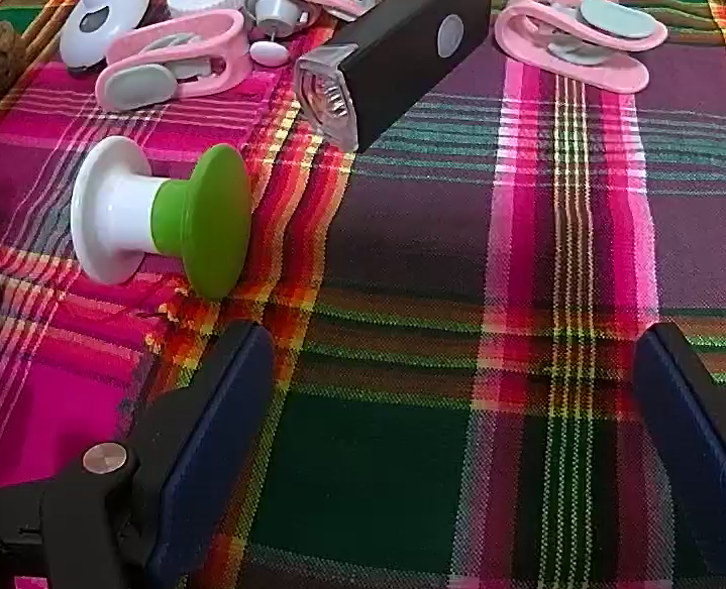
Report the depth value at the white round gadget @ [106, 13]. (in cm) No need to be exact. Spell it out.

Eighteen centimetres.

Which lies at a shorter distance from the camera: the spot at pixel [191, 414] or the spot at pixel [531, 391]?

The spot at pixel [191, 414].

From where this photo was taken, how far away is the spot at pixel [250, 539]? (in cm) No need to be exact. Spell it out.

Eleven centimetres.

In this picture, how far from the camera is the spot at pixel [58, 258]? (in cm) No need to be exact. Spell it out.

Fifteen centimetres.

i need the depth for the spot at pixel [322, 475]
(in cm) No need to be exact. Spell it out.

Twelve centimetres.

